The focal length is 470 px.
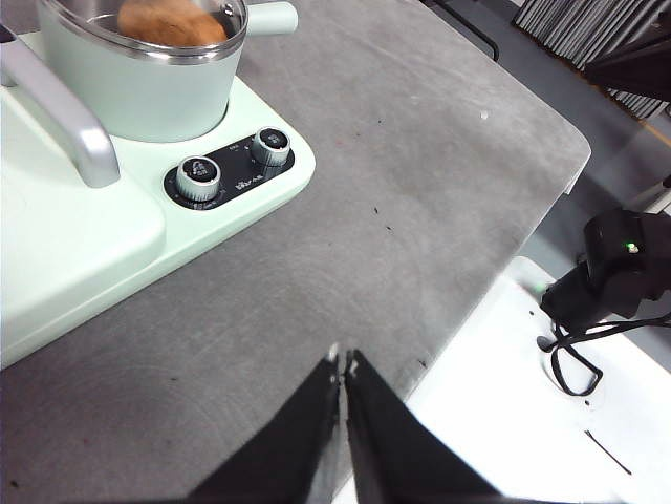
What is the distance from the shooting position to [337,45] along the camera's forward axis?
0.72 metres

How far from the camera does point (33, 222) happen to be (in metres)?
0.29

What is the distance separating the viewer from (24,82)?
0.31 meters

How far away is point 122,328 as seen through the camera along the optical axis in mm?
365

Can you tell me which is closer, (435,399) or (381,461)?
(381,461)

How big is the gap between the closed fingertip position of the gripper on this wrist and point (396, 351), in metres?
0.33

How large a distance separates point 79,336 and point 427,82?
0.61 meters

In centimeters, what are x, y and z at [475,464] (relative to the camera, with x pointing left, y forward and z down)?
(-11.0, 40.0, 17.7)

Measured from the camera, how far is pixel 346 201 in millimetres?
536

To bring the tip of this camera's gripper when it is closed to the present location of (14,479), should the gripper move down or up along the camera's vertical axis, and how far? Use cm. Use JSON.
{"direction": "down", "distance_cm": 10.9}

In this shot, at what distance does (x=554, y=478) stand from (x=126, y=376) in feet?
1.20

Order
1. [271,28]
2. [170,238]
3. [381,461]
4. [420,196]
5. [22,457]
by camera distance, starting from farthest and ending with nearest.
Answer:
1. [420,196]
2. [271,28]
3. [170,238]
4. [22,457]
5. [381,461]

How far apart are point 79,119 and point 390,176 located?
36.5 cm

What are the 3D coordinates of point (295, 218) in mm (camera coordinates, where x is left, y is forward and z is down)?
(50, 492, -35)

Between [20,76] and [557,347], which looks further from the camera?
[557,347]

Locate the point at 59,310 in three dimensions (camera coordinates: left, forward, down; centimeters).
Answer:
(17.5, 29.4, 3.6)

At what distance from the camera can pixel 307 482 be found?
7.7cm

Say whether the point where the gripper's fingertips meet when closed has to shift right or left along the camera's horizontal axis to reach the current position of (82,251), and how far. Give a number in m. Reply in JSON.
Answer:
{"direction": "left", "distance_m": 0.163}

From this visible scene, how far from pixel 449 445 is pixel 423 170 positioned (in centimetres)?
34.8

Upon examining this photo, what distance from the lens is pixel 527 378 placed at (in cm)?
47.3

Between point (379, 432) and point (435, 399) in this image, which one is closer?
point (379, 432)

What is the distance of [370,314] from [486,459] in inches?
6.24

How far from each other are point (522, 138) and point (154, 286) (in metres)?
0.61

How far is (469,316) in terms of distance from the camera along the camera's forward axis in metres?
0.50

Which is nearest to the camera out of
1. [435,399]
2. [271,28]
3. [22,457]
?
[22,457]

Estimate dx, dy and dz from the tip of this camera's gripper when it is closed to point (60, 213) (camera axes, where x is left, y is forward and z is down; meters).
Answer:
(0.181, 0.181, -0.054)

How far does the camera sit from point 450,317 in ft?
1.60
